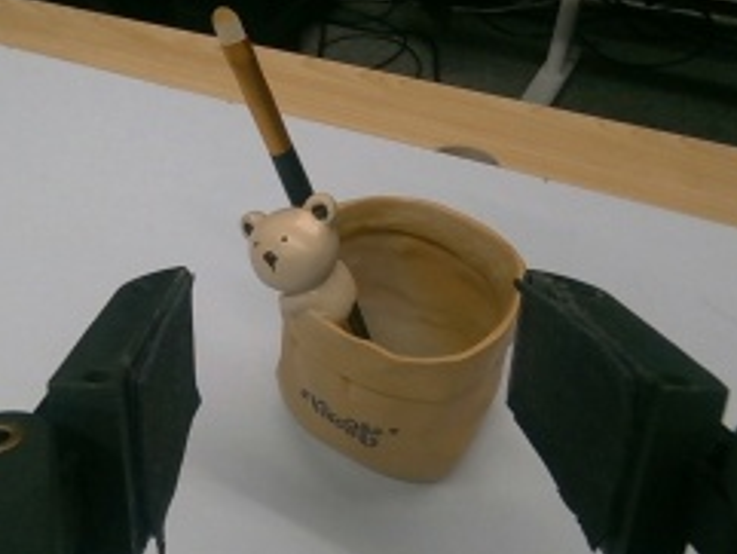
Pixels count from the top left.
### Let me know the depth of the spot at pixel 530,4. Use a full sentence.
Relative to the camera, the spot at pixel 530,4 sits at a depth of 198.8 cm.

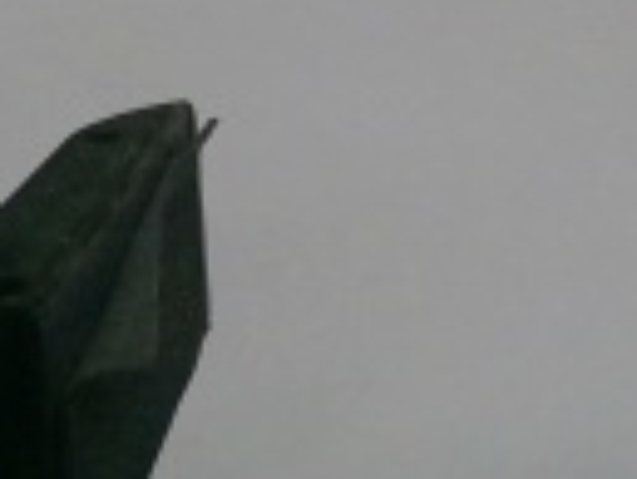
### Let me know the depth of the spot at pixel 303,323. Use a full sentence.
Relative to the camera, the spot at pixel 303,323 sits at a depth of 22.4 cm.

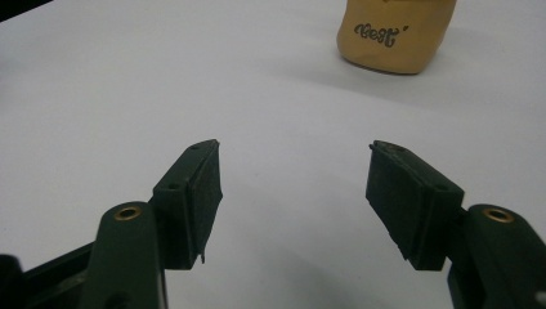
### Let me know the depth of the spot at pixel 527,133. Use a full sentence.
Relative to the camera, the spot at pixel 527,133 sits at a depth of 17.0 cm.

